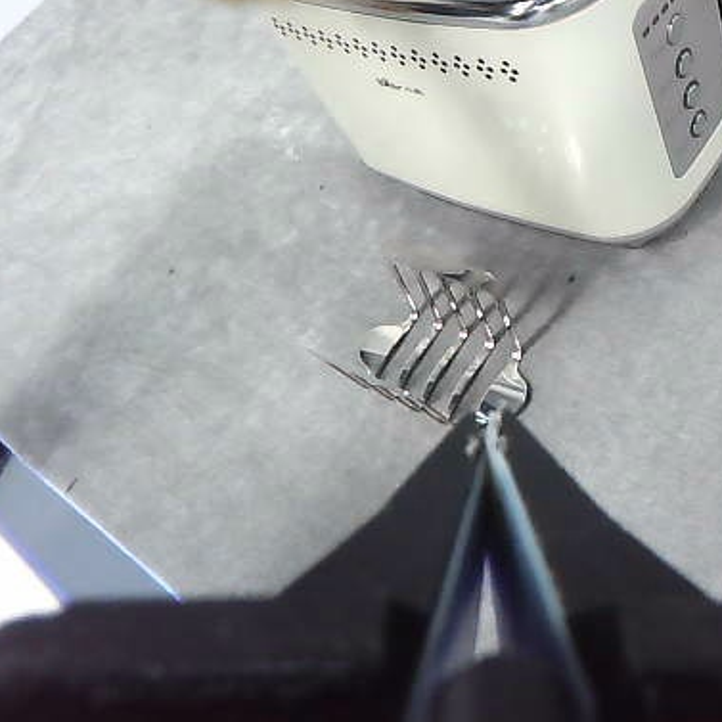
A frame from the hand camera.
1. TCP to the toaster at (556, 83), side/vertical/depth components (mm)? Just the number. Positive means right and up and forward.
(+29, +11, +274)
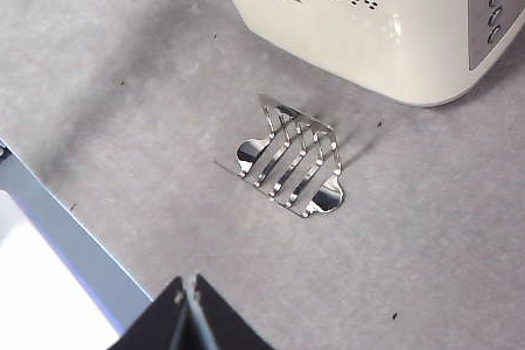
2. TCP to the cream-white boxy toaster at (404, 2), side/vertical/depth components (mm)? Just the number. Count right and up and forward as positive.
(+131, +61, +237)
